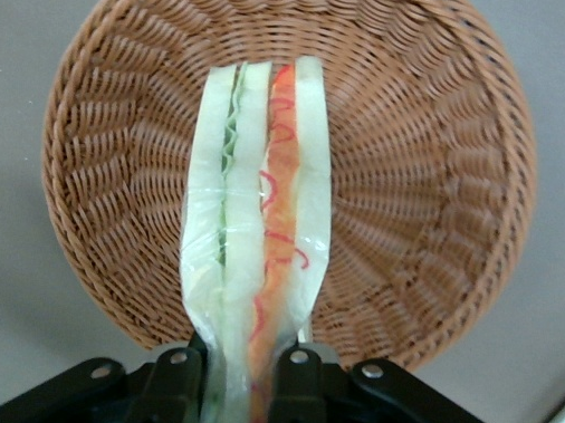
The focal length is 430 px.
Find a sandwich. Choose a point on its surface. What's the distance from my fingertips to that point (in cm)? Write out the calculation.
Where the fingertips would meet: at (252, 323), depth: about 16.3 cm
Sandwich: at (256, 258), depth: about 13.4 cm
Forward = object depth - fingertip depth = 13.4 - 16.3 = -2.9 cm
Right of the fingertips: about 0.3 cm
Down from the fingertips: about -3.0 cm
Distance = sqrt(forward^2 + right^2 + down^2) = sqrt((-2.9)^2 + 0.3^2 + (-3.0)^2) = 4.2 cm
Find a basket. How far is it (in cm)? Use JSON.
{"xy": [427, 134], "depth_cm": 28.0}
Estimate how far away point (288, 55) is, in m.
0.270
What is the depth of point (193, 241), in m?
0.139
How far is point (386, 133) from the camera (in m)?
0.279
